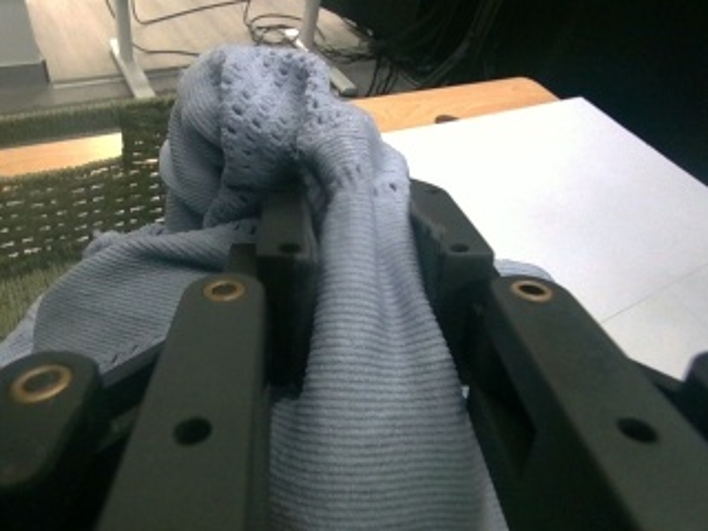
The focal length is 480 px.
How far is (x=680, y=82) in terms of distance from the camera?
1292 mm

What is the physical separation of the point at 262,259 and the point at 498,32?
1780 millimetres

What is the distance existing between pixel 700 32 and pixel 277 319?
1.550 m

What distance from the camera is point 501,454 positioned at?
2.95 inches

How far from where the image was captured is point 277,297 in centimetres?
8.3

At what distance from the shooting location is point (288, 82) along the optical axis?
0.111m

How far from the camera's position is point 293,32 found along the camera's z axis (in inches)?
84.16

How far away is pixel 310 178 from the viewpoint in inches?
4.13

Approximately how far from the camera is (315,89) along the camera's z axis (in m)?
0.109

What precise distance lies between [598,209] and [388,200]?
0.540 m

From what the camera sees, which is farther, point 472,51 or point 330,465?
point 472,51

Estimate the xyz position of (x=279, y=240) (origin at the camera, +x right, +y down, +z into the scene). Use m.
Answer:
(-0.014, -0.005, 0.086)

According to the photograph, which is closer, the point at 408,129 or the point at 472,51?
the point at 408,129

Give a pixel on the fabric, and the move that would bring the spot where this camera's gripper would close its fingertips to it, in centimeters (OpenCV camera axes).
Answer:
(337, 275), offset (0.0, 0.6, -2.0)

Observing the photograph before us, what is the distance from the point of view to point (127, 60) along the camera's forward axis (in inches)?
63.89

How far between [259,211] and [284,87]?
2.9 cm

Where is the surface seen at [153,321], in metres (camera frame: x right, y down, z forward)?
(-0.045, 0.013, 0.104)
